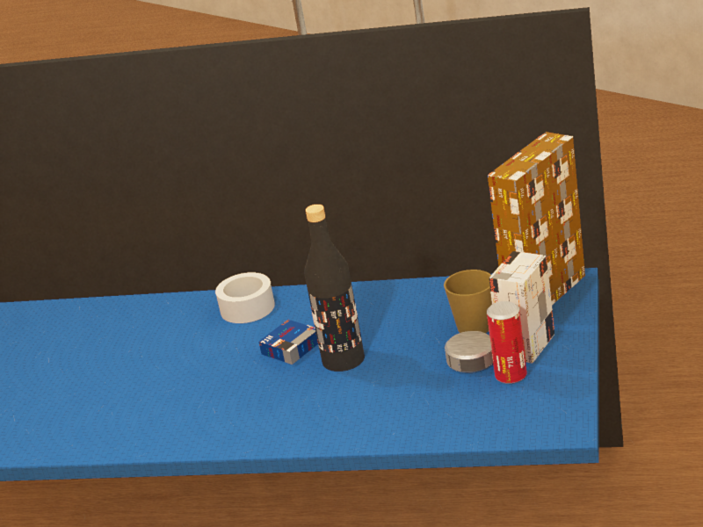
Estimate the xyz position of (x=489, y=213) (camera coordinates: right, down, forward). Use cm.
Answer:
(29.2, -10.5, 299.7)

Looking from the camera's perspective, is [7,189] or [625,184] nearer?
[7,189]

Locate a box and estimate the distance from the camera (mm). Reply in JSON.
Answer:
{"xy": [289, 342], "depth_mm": 2505}

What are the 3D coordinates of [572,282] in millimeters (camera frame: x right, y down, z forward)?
(402, 34, 2568)

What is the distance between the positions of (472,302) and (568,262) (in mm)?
222

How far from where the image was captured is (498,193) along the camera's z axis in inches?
94.03

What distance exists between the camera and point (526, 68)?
2.818 meters

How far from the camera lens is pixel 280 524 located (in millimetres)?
3200

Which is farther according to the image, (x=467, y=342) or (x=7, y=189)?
(x=7, y=189)

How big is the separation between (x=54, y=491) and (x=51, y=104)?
0.996 m

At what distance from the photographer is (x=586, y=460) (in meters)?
2.170

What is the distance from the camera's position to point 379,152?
9.718ft

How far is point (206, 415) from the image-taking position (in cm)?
239.6

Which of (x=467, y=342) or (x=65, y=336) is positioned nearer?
(x=467, y=342)

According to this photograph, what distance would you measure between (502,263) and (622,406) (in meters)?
1.145

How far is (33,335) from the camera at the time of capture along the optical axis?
2.727 metres

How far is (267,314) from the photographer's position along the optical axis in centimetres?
265.7

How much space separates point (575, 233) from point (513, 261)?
0.219 metres
